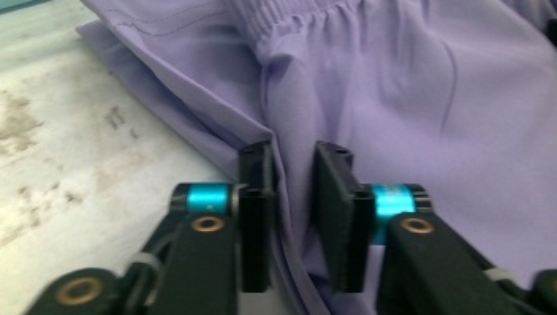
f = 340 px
the gathered elastic waistband at pixel x=299, y=3 depth from viewpoint (centimeters): 11.8
point x=217, y=201 distance from lens (centimeters): 7.6
viewer distance to point x=266, y=65 (centimeters): 10.7
larger camera distance point x=90, y=197 or point x=250, y=250: point x=90, y=197
nearer to lens (point x=108, y=125 / point x=296, y=208): point x=296, y=208
est. distance point x=73, y=206 to the gathered elastic waistband at pixel x=299, y=3 (centimeters): 9.7
point x=73, y=206 z-depth (centimeters): 9.7
